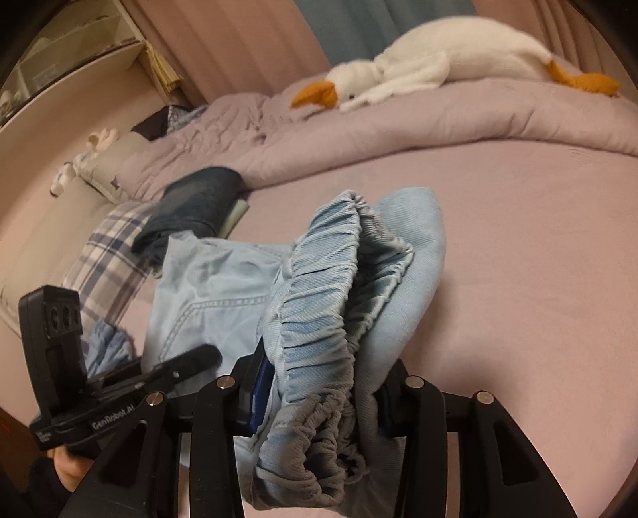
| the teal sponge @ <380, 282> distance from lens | No teal sponge in this image |
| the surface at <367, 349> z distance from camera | 8.2 cm |
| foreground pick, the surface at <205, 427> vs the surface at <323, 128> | The surface at <205, 427> |
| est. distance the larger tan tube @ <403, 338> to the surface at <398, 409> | Not visible |
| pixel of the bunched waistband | <319, 302> |
